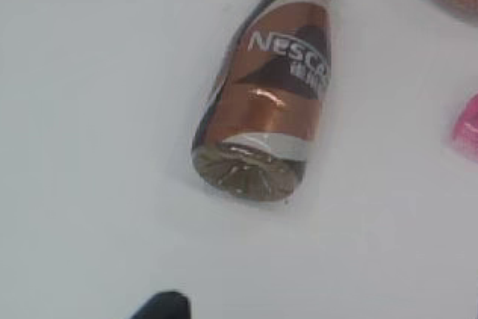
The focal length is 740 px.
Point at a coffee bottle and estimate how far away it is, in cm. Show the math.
Pixel: (253, 138)
Endpoints: (231, 46), (328, 73)
Size in pixels = sqrt((328 - 231)^2 + (73 - 46)^2) = 101 px
True size ≈ 5.2 cm
Distance from the camera = focal length * true size / size in pixels = 740 * 5.2 / 101 = 38.1 cm
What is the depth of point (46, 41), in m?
0.42
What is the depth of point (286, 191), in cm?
37.0
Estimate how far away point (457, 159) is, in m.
0.42
